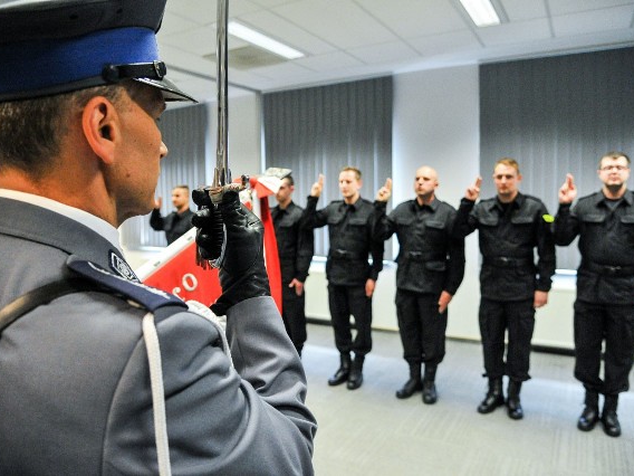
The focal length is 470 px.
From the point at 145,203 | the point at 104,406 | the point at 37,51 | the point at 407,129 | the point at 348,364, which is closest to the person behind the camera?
the point at 104,406

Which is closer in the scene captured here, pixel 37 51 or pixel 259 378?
pixel 37 51

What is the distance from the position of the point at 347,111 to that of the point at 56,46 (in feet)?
15.5

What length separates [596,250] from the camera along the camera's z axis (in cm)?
288

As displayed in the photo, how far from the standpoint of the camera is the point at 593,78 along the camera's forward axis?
3.94 meters

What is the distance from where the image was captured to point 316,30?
3630mm

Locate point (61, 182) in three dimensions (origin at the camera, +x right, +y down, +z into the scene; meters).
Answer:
(-0.29, -0.06, 0.54)

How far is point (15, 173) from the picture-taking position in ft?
1.78

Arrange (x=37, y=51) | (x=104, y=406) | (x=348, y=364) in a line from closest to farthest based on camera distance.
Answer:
(x=104, y=406) → (x=37, y=51) → (x=348, y=364)

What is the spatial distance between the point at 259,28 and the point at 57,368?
357 cm

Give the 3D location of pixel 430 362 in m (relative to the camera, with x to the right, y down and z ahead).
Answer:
(0.80, 0.87, 3.31)

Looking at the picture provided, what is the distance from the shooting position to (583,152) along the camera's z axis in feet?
13.0

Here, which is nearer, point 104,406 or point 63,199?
point 104,406

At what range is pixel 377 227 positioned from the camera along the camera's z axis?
3.59 m

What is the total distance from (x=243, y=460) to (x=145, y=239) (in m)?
6.71

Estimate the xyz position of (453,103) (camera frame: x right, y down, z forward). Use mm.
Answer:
(1336, -1313, 4601)

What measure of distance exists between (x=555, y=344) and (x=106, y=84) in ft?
14.7

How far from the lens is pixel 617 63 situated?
3.85 m

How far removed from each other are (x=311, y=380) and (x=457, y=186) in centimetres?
234

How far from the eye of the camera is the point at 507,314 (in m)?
3.11

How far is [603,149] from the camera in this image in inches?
154

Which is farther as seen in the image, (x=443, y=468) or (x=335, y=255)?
(x=335, y=255)

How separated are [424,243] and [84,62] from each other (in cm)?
304
